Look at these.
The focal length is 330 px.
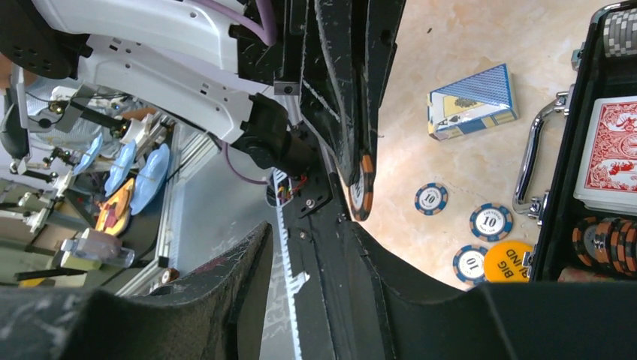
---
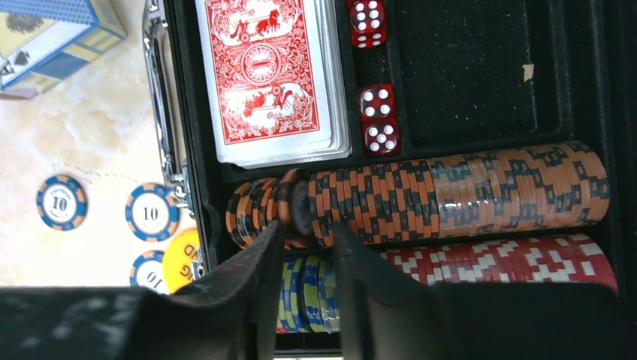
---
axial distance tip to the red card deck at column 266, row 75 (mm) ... 70
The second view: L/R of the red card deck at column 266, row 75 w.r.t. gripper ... left
